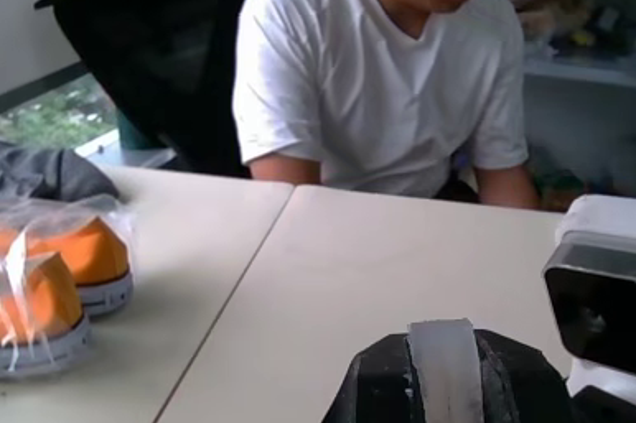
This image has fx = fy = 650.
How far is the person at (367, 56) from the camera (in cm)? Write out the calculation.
True size ≈ 43.1 cm
Edge pixels: (236, 55), (523, 59)
Apparent size = √((523 - 236)² + (59 - 55)²) = 287 px
Depth = focal length × true size / apparent size = 650 × 43.1 / 287 = 97.6 cm
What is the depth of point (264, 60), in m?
0.868
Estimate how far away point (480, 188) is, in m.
1.117
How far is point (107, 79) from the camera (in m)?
1.134
